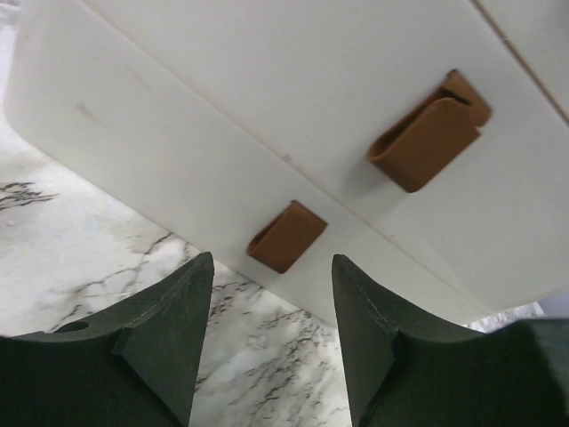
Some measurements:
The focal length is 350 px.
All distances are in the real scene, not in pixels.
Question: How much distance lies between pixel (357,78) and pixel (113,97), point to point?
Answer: 9.1 centimeters

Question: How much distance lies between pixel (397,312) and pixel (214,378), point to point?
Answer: 10.3 centimeters

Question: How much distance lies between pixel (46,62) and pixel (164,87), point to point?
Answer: 4.6 centimeters

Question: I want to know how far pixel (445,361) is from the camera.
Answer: 4.6 centimeters

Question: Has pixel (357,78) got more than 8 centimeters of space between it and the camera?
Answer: Yes

